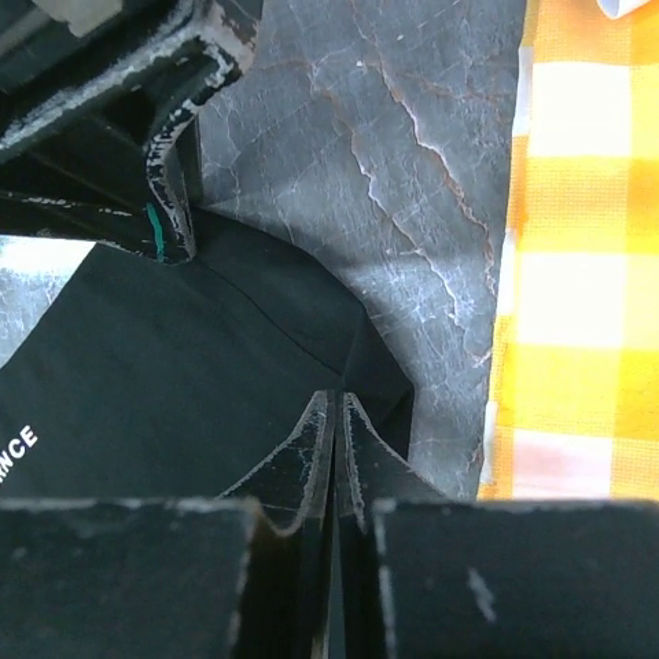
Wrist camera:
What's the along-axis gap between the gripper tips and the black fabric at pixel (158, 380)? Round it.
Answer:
0.04 meters.
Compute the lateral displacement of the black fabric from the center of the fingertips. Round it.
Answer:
Left by 0.07 meters.
